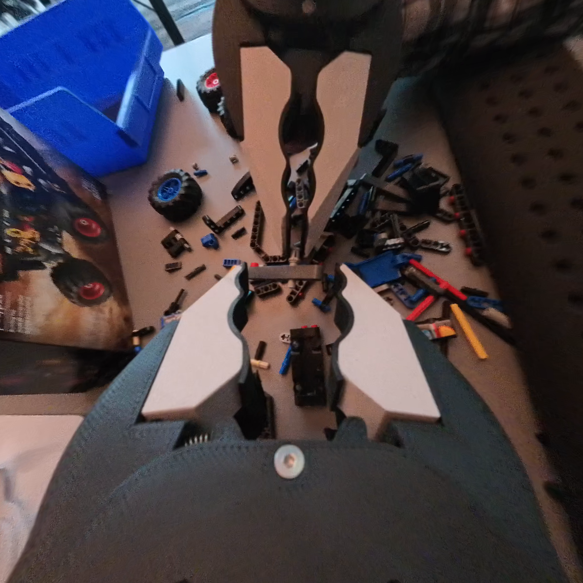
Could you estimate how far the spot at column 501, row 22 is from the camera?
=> 18.2cm
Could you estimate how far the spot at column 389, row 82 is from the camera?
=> 12.1cm
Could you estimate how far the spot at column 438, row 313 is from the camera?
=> 18.3cm
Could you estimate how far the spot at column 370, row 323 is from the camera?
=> 9.0cm
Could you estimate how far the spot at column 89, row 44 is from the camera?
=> 36.1cm
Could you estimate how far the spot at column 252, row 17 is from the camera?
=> 11.7cm
